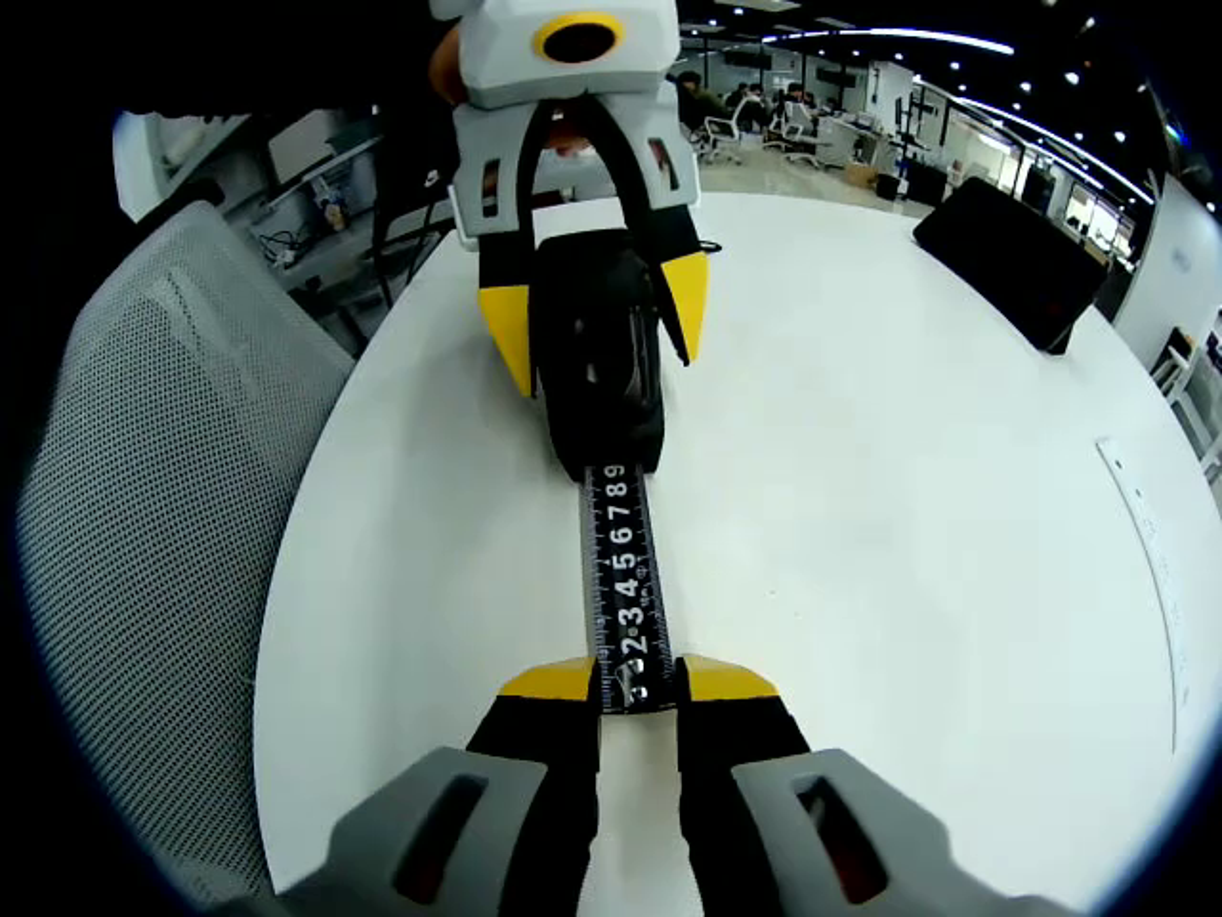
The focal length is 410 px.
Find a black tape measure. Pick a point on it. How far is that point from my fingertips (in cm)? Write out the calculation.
Where the fingertips would meet: pixel (638, 654), depth: about 12.5 cm
Black tape measure: pixel (621, 577), depth: about 13.4 cm
Forward = object depth - fingertip depth = 13.4 - 12.5 = 0.9 cm
Right of the fingertips: about -0.6 cm
Down from the fingertips: about -2.5 cm
Straight-line distance = sqrt(forward^2 + right^2 + down^2) = sqrt(0.9^2 + (-0.6)^2 + (-2.5)^2) = 2.7 cm
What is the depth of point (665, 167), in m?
0.14
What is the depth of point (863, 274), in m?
0.28
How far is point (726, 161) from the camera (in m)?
3.41
